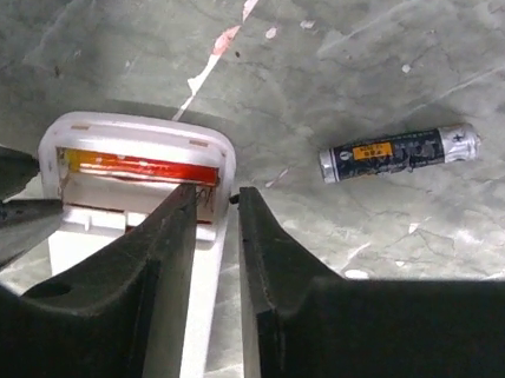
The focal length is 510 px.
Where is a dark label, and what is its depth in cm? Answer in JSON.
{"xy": [407, 151], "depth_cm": 13.8}
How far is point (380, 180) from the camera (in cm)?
15.4
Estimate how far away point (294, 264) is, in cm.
8.5
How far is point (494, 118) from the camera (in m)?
0.139
